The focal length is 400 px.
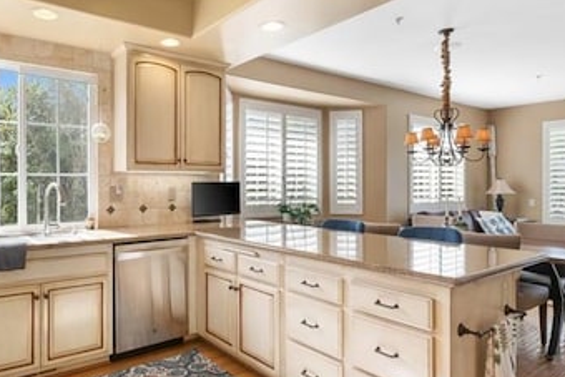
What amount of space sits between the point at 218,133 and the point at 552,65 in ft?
14.5

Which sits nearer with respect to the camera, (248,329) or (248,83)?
(248,329)

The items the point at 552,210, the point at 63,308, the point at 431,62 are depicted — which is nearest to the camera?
the point at 63,308

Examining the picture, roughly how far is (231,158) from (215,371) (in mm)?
2682

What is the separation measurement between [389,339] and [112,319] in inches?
74.4

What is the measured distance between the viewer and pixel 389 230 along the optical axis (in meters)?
4.50

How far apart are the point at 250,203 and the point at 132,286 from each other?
95.6 inches

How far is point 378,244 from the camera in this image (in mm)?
2612

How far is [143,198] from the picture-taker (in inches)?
141

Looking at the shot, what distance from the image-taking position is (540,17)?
4.00m

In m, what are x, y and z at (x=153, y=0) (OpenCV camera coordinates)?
(-0.95, -1.35, 2.80)

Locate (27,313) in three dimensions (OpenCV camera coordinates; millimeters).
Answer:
(-1639, 800, 2328)

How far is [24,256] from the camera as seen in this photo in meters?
2.25

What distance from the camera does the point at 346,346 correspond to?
2.15m

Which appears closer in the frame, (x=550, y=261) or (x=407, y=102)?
(x=550, y=261)

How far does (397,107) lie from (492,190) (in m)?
2.37

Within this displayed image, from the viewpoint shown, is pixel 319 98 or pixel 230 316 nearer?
pixel 230 316

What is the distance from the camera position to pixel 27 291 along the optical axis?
2.32 metres

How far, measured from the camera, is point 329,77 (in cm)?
550

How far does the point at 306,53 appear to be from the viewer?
468 cm

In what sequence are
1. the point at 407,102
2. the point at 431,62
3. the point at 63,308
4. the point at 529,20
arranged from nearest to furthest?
1. the point at 63,308
2. the point at 529,20
3. the point at 431,62
4. the point at 407,102

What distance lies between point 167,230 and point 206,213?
2.27ft

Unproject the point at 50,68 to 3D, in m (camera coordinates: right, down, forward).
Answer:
(-1.88, -0.96, 2.98)
